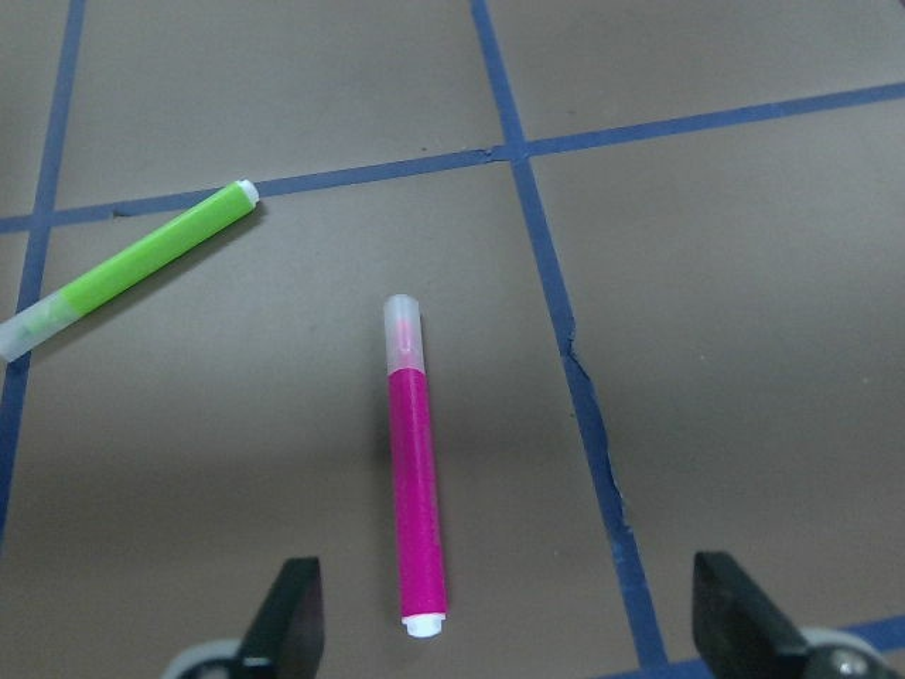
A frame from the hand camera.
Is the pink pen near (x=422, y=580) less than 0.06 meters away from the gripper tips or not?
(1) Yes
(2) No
(2)
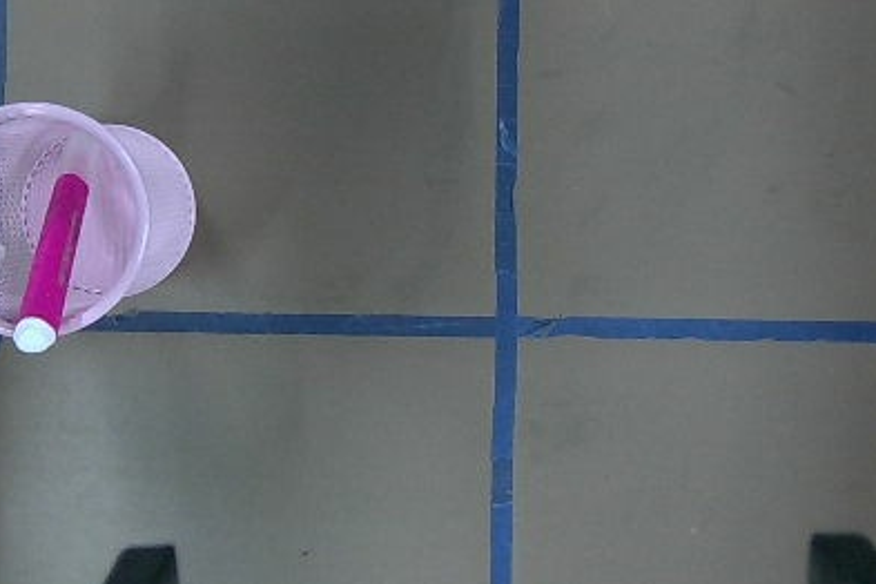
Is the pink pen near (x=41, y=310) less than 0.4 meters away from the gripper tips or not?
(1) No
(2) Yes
(2)
